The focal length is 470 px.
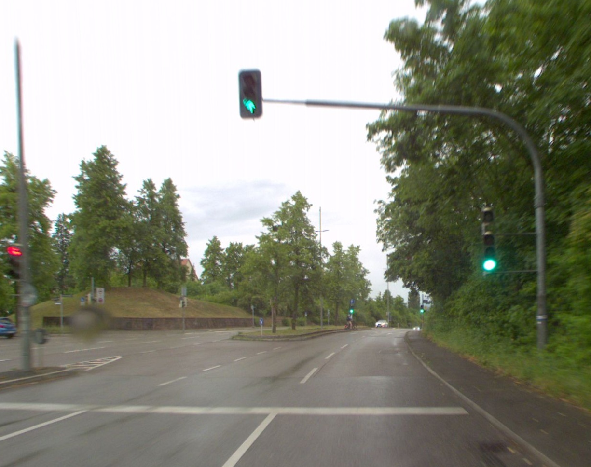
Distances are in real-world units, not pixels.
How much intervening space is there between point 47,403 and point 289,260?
84.1ft

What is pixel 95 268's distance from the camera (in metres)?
52.5

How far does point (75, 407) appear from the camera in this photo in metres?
7.95

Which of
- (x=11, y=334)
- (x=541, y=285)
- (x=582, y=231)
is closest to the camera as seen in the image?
(x=582, y=231)

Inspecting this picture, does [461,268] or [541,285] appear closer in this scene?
[541,285]

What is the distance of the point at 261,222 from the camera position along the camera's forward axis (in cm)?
3309

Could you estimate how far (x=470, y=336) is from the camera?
55.3ft

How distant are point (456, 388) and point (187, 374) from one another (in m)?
7.21

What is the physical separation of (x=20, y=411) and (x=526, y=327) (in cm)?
1141

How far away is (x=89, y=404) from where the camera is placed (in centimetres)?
823

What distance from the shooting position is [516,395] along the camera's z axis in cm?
734

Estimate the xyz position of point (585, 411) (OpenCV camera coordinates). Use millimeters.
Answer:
(3995, 2389, 5758)

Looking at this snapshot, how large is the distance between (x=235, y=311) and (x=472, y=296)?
5263 cm

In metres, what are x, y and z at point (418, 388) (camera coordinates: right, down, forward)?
(2.61, 3.21, 9.28)

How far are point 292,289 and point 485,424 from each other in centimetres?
3174

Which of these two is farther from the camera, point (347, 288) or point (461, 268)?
point (347, 288)

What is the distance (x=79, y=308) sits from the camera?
47618mm

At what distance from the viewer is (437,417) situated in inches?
257

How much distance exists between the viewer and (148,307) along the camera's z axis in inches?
1918

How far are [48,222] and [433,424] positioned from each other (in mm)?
41077

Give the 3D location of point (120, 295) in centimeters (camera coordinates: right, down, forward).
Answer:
(-1811, 674, 5109)

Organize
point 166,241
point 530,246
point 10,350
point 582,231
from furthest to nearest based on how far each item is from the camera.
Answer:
point 166,241 → point 10,350 → point 530,246 → point 582,231

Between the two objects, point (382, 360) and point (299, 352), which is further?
point (299, 352)
